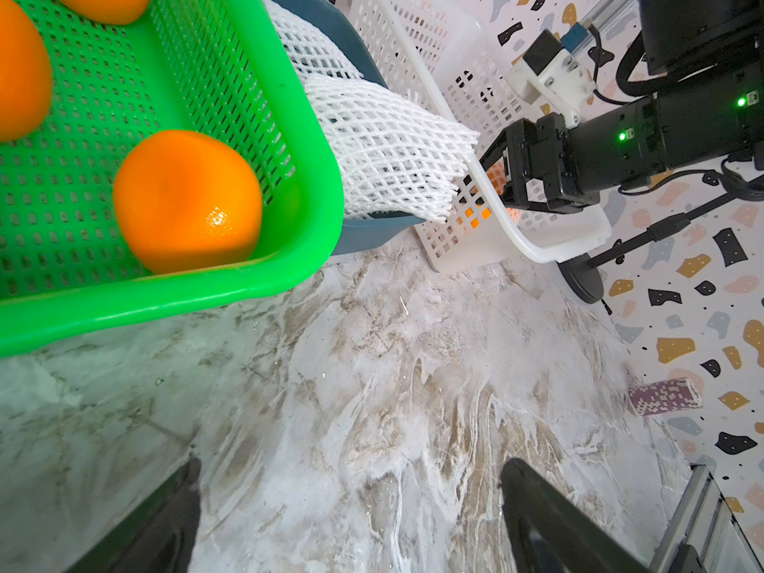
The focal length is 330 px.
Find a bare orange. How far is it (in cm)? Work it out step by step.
Location: (185, 191)
Endpoints: (115, 209), (259, 188)
Size in pixels = √((259 - 115)² + (209 - 188)²) = 146 px
Physical size ≈ 7.0 cm
Depth = focal length · physical size / size in pixels = 330 · 7.0 / 146 = 15.8 cm
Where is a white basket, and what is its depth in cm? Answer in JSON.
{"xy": [440, 61], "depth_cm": 47.4}
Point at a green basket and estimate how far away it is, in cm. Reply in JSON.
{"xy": [195, 68], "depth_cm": 22.2}
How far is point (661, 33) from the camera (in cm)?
21.0
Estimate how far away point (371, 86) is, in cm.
23.3
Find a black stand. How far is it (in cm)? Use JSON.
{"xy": [580, 270], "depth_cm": 53.2}
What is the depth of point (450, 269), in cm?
33.2
